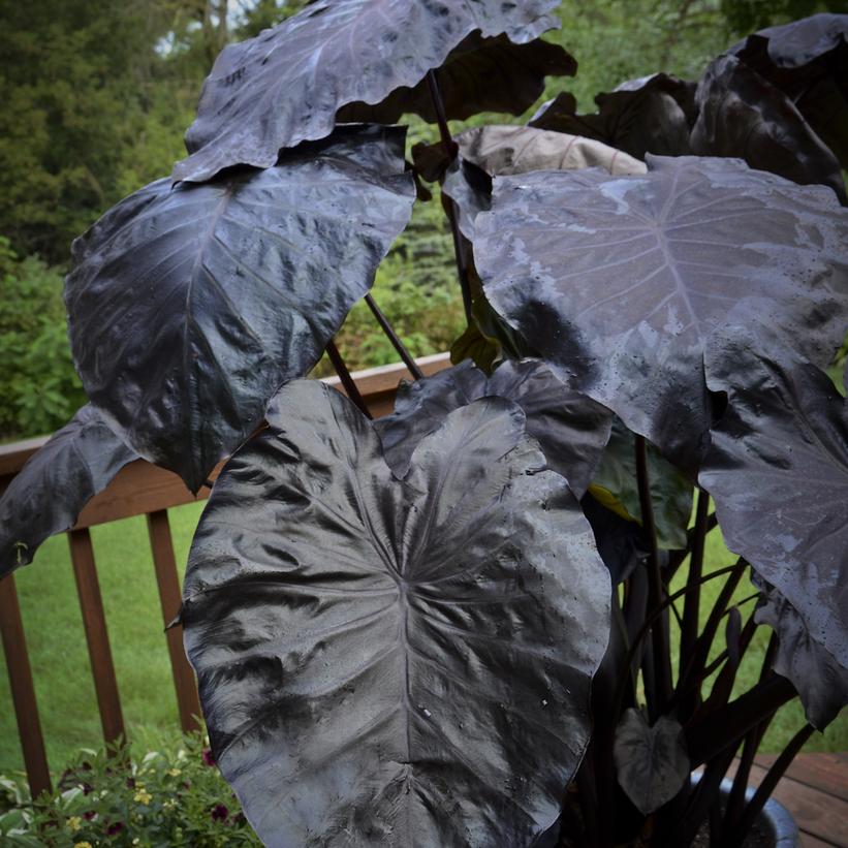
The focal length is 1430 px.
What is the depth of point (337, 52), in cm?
170.4
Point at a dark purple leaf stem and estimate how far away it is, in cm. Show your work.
Location: (346, 378)
Edges: (327, 342), (368, 417)
Size in pixels = √((368 − 327)² + (417 − 342)²) = 85 px
Physical size ≈ 11.2 cm
Depth = focal length × physical size ÷ size in pixels = 1430 × 11.2 ÷ 85 = 188.4 cm
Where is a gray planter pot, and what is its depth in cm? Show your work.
Location: (772, 819)
Edges: (725, 778), (799, 844)
Size in pixels = √((799 − 725)² + (844 − 778)²) = 99 px
Physical size ≈ 13.7 cm
Depth = focal length × physical size ÷ size in pixels = 1430 × 13.7 ÷ 99 = 197.9 cm
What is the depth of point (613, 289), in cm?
152.8
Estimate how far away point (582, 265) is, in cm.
156.3
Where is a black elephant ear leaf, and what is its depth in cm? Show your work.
Location: (229, 291)
Edges: (96, 403), (403, 133)
Size in pixels = √((403 − 96)² + (403 − 133)²) = 409 px
Physical size ≈ 44.9 cm
Depth = focal length × physical size ÷ size in pixels = 1430 × 44.9 ÷ 409 = 157.0 cm
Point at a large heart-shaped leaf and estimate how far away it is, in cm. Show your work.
Location: (394, 629)
Edges: (336, 394), (443, 844)
Size in pixels = √((443 − 336)² + (844 − 394)²) = 463 px
Physical size ≈ 45.6 cm
Depth = focal length × physical size ÷ size in pixels = 1430 × 45.6 ÷ 463 = 140.8 cm
